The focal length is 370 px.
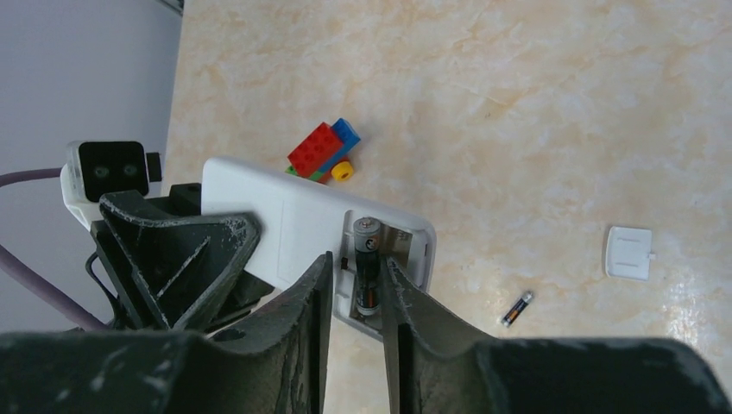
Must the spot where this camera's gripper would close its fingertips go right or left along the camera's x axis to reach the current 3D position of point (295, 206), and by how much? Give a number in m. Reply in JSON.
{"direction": "left", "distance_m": 0.027}

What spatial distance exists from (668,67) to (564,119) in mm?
99

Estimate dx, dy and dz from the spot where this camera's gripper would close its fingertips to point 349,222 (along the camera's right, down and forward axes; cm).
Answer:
(-0.3, -1.5, 0.0)

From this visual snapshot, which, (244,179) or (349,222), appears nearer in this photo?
(349,222)

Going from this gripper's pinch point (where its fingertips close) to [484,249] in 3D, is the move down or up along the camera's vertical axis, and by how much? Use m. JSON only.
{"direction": "down", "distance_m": 0.024}

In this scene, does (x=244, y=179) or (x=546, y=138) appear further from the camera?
(x=546, y=138)

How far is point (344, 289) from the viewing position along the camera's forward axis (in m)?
0.154

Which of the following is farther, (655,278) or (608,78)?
(608,78)

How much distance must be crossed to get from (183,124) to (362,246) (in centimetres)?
62.0

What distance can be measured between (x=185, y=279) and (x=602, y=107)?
0.406 meters

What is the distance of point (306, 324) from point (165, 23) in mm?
820

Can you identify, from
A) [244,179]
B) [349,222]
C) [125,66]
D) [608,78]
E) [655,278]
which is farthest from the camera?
[125,66]

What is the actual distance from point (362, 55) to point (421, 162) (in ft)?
0.575

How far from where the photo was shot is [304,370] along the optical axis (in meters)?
0.080

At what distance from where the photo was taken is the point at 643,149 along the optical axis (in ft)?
1.169

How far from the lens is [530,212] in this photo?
1.293 ft

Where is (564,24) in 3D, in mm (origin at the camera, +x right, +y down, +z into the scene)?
(214, -200, 399)

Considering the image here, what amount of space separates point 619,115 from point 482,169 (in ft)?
0.464

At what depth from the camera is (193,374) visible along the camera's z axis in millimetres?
36

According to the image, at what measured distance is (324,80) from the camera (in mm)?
527

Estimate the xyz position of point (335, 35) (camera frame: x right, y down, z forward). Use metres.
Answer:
(-0.044, -0.247, 0.527)

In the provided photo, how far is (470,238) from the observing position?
41.8cm

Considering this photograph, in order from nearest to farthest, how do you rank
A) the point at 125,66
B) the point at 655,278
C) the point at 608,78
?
the point at 655,278
the point at 608,78
the point at 125,66

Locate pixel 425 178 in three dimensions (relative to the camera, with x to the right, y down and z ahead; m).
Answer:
(0.071, -0.037, 0.448)

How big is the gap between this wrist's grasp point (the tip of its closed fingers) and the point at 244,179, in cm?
7.0

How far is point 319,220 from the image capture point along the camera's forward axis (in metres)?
0.155

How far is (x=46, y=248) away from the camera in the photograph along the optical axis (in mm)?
551
